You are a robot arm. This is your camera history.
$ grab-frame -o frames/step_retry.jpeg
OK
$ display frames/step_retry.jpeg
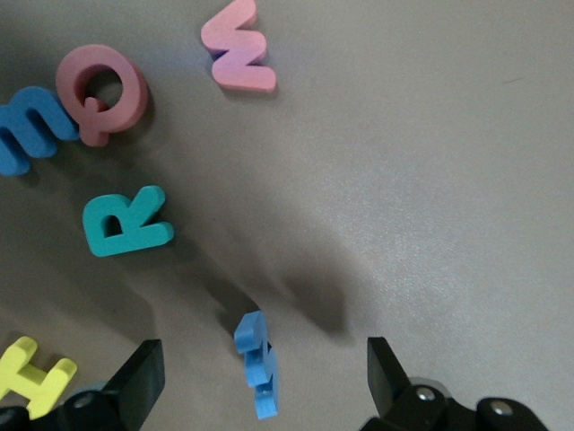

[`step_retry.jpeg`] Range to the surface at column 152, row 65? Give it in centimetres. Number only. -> 14.4
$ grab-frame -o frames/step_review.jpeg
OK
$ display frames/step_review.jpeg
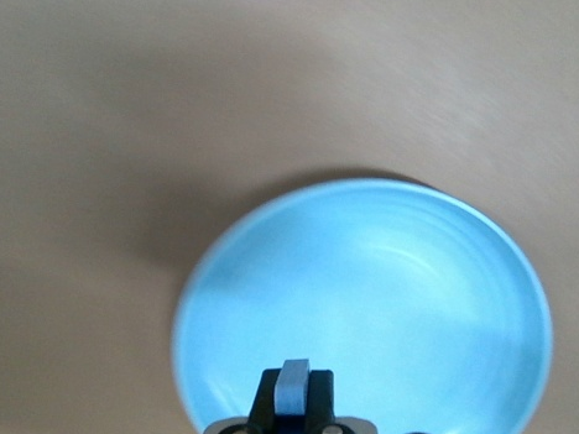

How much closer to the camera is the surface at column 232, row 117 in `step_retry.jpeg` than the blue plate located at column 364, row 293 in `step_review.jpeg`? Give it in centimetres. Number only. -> 11.0
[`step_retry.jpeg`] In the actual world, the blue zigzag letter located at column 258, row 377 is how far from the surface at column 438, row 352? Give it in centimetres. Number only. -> 9.2
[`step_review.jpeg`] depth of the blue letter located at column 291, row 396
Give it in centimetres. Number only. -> 13.1
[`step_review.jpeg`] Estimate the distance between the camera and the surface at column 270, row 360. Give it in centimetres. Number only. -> 27.1
